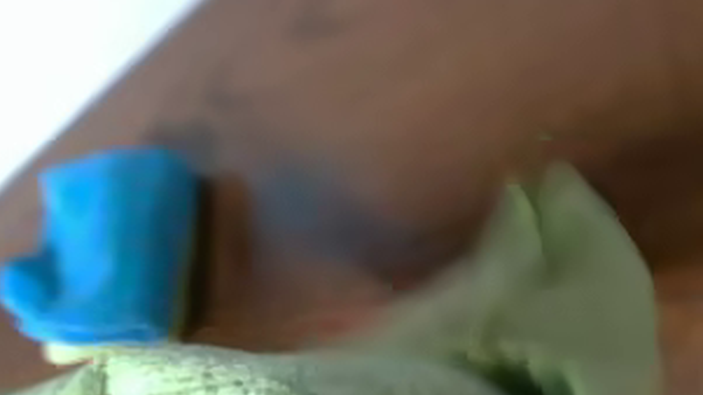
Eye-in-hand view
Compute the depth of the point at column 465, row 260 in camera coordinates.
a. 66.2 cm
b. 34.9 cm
b

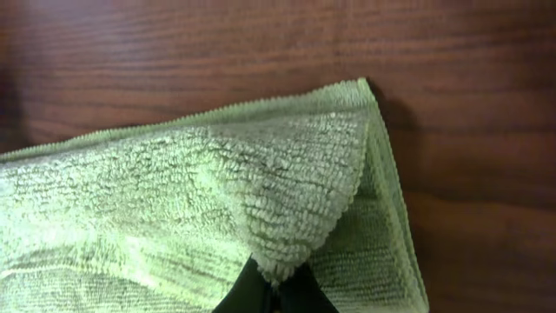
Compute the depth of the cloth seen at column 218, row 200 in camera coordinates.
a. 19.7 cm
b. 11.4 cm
b

